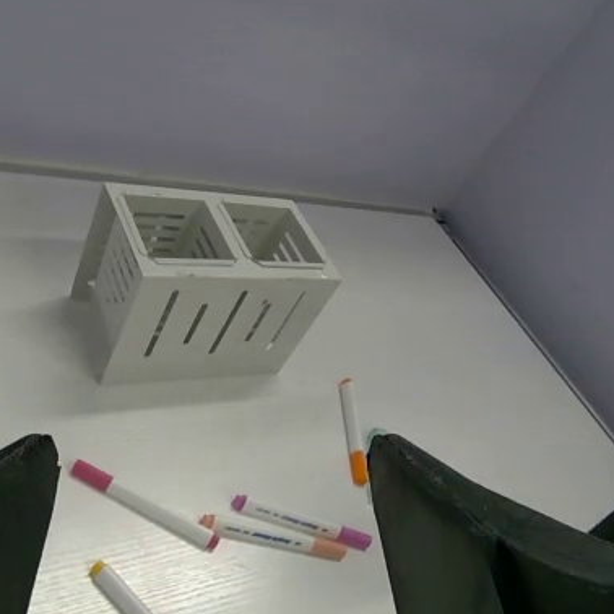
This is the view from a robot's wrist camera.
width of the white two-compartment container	16.4 centimeters
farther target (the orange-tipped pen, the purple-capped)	the orange-tipped pen
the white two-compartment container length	24.0 centimeters
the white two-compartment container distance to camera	48.8 centimeters
